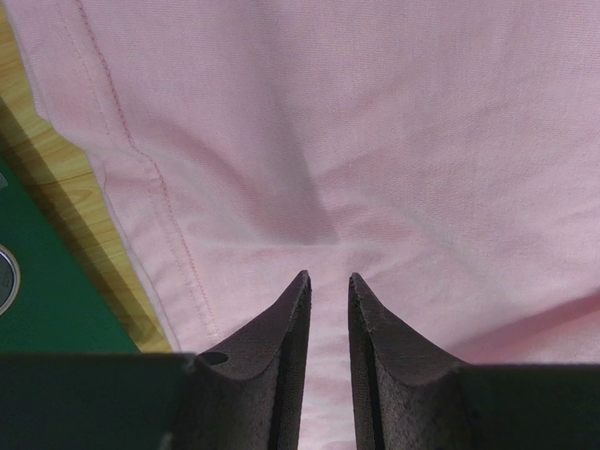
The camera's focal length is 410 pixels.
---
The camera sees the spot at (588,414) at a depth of 3 centimetres.
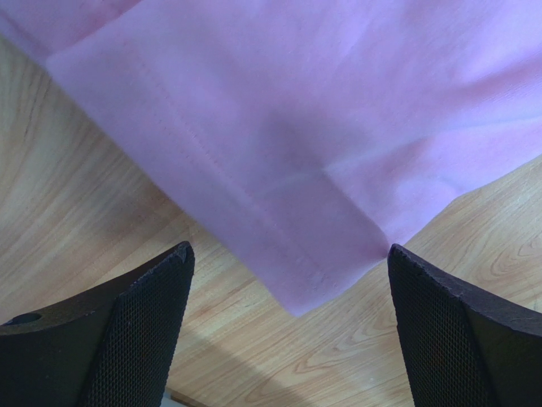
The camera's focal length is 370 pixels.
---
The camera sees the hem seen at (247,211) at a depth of 15 centimetres.
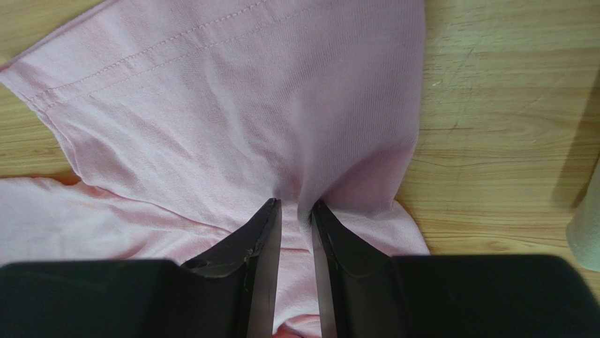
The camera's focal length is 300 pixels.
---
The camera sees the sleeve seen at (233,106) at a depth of 12 centimetres.
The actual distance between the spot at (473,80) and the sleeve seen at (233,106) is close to 9 centimetres.
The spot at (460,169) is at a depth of 12 centimetres.
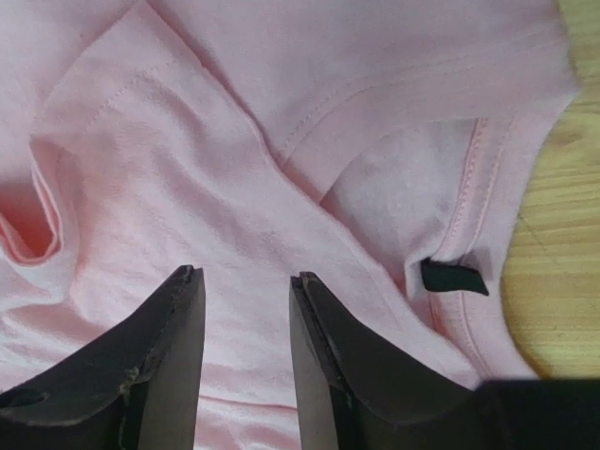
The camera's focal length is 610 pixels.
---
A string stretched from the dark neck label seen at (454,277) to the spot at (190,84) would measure 11 centimetres.
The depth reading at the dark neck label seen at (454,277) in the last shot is 21 centimetres.
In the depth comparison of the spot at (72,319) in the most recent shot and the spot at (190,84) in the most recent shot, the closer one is the spot at (190,84) in the most recent shot.
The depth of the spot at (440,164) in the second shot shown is 14 centimetres.
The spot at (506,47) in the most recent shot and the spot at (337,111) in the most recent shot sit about 5 centimetres from each other.
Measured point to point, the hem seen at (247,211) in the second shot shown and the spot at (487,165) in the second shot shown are 10 centimetres apart.
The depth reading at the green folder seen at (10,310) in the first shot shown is 15 centimetres.
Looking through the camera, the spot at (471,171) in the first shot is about 14 centimetres away.
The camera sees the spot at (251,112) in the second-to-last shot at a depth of 12 centimetres.
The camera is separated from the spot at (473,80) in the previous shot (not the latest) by 9 centimetres.
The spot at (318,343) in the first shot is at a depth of 21 centimetres.
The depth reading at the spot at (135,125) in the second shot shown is 13 centimetres.
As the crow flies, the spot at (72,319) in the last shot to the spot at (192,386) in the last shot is 15 centimetres.
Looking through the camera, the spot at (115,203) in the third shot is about 19 centimetres away.
